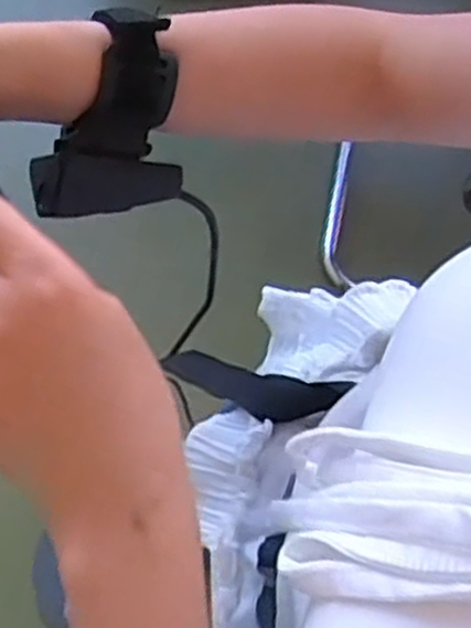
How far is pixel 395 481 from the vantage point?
264 millimetres

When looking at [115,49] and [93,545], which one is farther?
[115,49]

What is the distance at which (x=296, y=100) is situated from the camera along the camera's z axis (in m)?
0.38

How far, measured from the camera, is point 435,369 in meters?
0.29

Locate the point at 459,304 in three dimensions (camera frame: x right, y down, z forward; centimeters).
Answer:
(7.5, -0.6, 29.9)

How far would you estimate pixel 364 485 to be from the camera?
0.903 ft

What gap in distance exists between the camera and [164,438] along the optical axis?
29.3 centimetres

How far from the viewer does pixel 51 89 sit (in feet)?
1.09

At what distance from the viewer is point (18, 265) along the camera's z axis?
26.5cm

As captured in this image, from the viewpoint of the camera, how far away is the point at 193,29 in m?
0.35

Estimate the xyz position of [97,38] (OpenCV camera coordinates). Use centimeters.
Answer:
(-5.8, -11.8, 33.6)

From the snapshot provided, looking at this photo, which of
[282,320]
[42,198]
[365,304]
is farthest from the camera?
[282,320]

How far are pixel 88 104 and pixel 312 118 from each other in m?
0.11

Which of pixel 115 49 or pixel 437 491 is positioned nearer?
pixel 437 491

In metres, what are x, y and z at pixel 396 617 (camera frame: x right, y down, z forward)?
(0.040, 0.076, 0.244)

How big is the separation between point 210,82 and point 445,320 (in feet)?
0.48

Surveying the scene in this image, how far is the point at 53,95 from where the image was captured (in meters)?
0.34

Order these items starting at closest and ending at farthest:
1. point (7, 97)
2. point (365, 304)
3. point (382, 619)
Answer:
point (382, 619) → point (7, 97) → point (365, 304)

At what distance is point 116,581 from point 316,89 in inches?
8.54

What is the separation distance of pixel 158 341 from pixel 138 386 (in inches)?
16.63

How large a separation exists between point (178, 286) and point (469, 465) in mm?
477

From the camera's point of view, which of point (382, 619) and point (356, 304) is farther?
point (356, 304)
